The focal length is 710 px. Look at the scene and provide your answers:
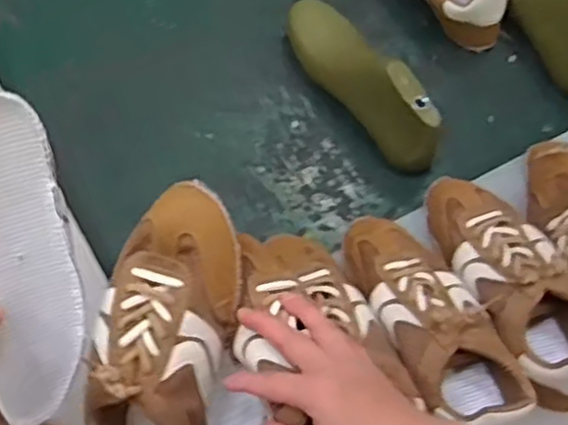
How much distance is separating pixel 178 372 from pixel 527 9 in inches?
23.18

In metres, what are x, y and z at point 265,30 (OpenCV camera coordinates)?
(-0.024, -0.207, 0.849)

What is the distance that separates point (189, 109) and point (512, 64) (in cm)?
36.3

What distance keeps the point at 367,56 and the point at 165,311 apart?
1.214 feet

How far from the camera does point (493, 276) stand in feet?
1.994

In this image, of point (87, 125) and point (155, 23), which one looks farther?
point (155, 23)

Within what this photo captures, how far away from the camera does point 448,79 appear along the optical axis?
832 millimetres

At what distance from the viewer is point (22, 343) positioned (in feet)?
1.522

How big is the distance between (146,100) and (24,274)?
371 millimetres

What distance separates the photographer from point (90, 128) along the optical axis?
0.744m

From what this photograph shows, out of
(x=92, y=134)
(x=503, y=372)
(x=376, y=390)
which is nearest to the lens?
(x=376, y=390)

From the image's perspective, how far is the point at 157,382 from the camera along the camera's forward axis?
1.568ft

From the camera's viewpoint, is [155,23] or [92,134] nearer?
[92,134]

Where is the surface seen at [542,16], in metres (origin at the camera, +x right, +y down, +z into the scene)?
(0.277, -0.209, 0.825)

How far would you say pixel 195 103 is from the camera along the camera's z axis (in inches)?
31.20

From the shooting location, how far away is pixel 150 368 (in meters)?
0.474

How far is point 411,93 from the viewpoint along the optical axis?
0.717 metres

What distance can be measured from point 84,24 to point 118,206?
235 mm

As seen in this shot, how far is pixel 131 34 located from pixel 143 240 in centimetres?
41.4

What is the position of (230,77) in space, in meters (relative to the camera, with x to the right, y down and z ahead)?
(-0.062, -0.148, 0.811)

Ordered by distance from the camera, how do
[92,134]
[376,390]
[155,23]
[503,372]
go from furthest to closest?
[155,23], [92,134], [503,372], [376,390]

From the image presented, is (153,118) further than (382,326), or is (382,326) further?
(153,118)

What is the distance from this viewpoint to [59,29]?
79.9 centimetres
